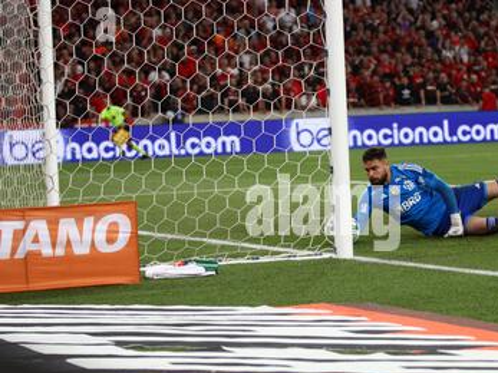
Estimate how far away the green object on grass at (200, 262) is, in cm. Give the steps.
Opposite edges: (184, 261), (218, 269)
Physical span ≈ 26.8 cm
Apparent span = √((218 - 184)² + (269 - 261)²) = 35 px
Focal length ≈ 1440 px
Distance = focal length × physical span / apparent span = 1440 × 26.8 / 35 = 1102.6 cm
